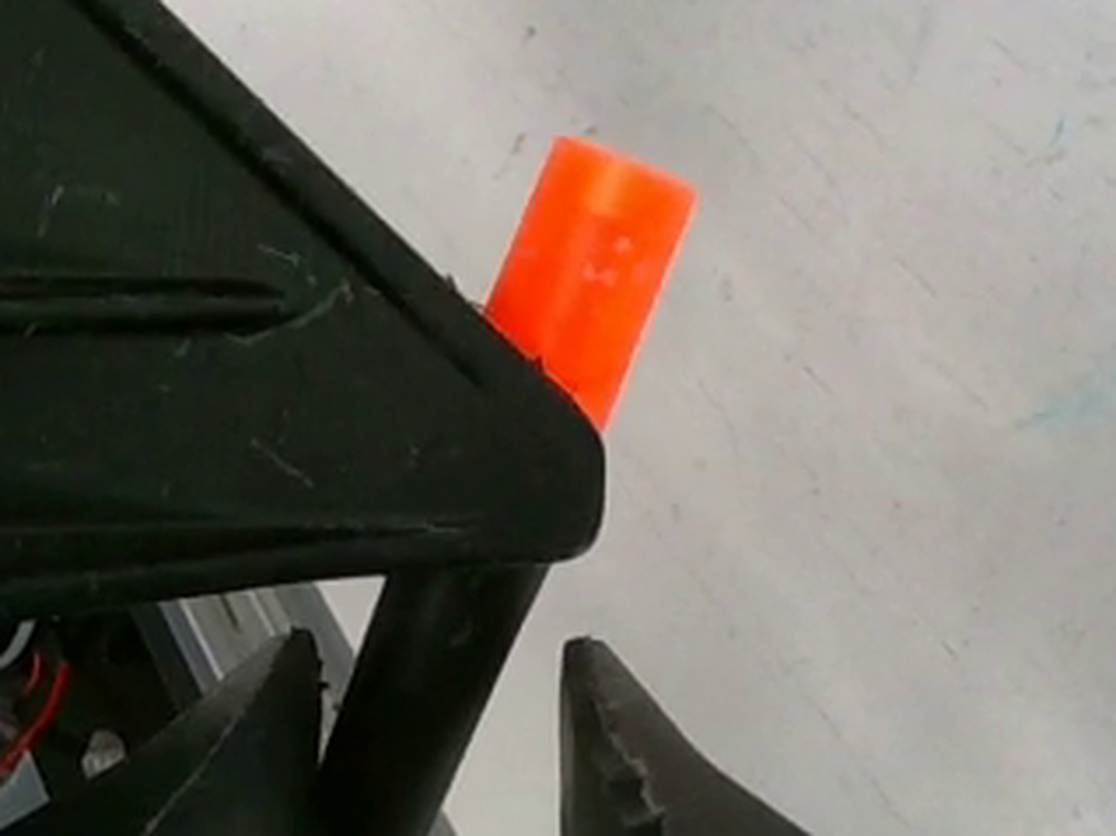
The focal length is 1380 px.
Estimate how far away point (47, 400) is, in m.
0.112
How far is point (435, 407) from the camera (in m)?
0.121
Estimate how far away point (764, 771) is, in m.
0.273
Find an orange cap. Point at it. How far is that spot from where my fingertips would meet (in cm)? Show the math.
Where the fingertips would meet: at (436, 673), depth ≈ 14.9 cm
Orange cap: at (606, 218), depth ≈ 12.5 cm
Ahead = object depth − fingertip depth = 12.5 − 14.9 = -2.4 cm
Right of the fingertips ≈ 1.7 cm
Down from the fingertips ≈ -4.4 cm
Straight-line distance = √(ahead² + right² + down²) = √((-2.4)² + 1.7² + (-4.4)²) = 5.3 cm
